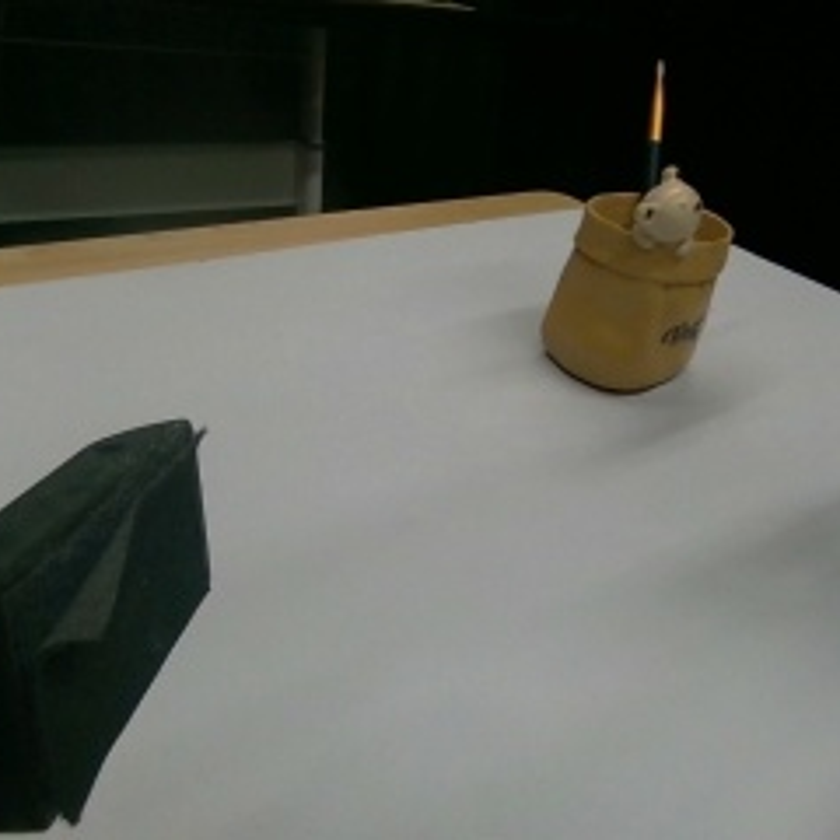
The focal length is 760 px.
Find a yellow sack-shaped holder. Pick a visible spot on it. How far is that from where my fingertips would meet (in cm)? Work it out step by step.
Where the fingertips would meet: at (531, 471), depth: about 11.4 cm
Yellow sack-shaped holder: at (631, 295), depth: about 34.9 cm
Ahead = object depth - fingertip depth = 34.9 - 11.4 = 23.5 cm
Right of the fingertips: about 6.6 cm
Down from the fingertips: about -6.5 cm
Distance = sqrt(ahead^2 + right^2 + down^2) = sqrt(23.5^2 + 6.6^2 + (-6.5)^2) = 25.3 cm
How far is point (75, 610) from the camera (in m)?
0.066
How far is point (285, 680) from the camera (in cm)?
21.3
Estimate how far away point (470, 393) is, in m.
0.359
